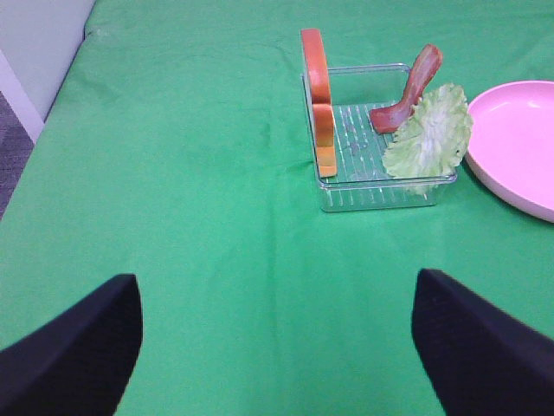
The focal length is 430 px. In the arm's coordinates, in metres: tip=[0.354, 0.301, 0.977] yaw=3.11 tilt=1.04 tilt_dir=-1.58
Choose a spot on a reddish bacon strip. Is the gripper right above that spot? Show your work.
Reddish bacon strip: pixel (385, 119)
Spot straight below the gripper: below the image
Gap right in the image ≈ 0.132 m
Gap up in the image ≈ 0.345 m
Image right, in the arm's axes = (cos(yaw), sin(yaw)) = (cos(3.11), sin(3.11)) = (-1.000, 0.032)
Image up, in the arm's axes = (-sin(yaw), cos(yaw)) = (-0.032, -1.000)
Move = gap right × image right + gap up × image up = 0.132 × (-1.000, 0.032) + 0.345 × (-0.032, -1.000) = (-0.143, -0.341) m
New position = tip + move = (0.354, 0.301) + (-0.143, -0.341) = (0.211, -0.040) m
Distance to move = √((-0.143)² + (-0.341)²) = 0.370 m
Lined up (within 0.02 m)? 0.370 ≥ 0.02, so no
